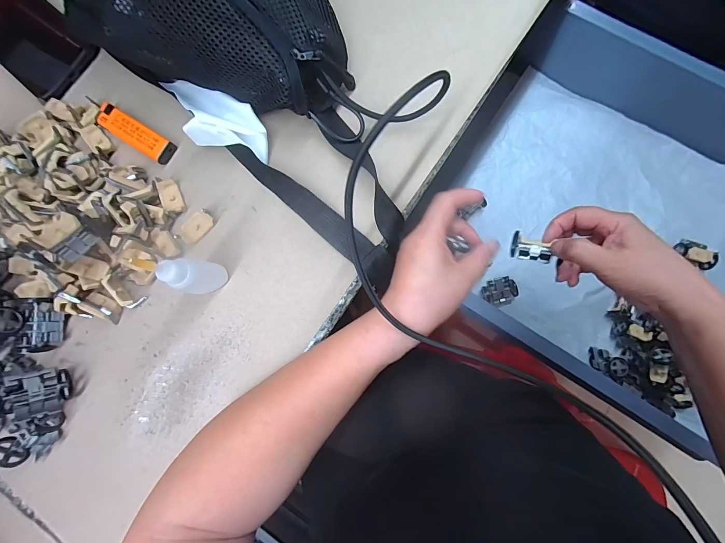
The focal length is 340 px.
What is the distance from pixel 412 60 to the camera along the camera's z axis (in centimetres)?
31.0

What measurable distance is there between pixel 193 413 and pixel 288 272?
0.484 ft

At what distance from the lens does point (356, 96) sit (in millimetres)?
311

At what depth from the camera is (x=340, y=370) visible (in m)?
0.251

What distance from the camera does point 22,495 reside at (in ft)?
1.024

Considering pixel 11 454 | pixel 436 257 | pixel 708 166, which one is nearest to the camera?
pixel 436 257

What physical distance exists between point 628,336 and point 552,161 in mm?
286

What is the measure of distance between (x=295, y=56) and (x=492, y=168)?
39.2 centimetres

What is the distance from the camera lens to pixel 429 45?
30.9 cm

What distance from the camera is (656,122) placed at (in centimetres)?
51.5

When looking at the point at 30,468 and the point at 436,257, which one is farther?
the point at 30,468

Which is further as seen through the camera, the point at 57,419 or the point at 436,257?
the point at 57,419

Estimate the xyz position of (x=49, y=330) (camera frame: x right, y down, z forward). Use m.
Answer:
(-0.290, 0.054, 0.317)

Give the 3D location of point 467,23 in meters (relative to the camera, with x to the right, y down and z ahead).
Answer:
(0.094, -0.222, 0.306)

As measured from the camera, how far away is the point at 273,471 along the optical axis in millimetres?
247

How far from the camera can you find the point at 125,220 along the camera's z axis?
0.303 meters

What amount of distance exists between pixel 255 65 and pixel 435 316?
23.8cm

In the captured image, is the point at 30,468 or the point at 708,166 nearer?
the point at 30,468

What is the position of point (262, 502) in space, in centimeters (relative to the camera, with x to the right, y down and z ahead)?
(-7.1, 16.4, 24.4)

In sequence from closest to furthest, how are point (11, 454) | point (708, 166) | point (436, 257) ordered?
1. point (436, 257)
2. point (11, 454)
3. point (708, 166)

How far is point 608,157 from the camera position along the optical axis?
53.8 cm

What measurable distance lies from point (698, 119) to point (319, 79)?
0.549m

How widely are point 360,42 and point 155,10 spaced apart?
0.165 m
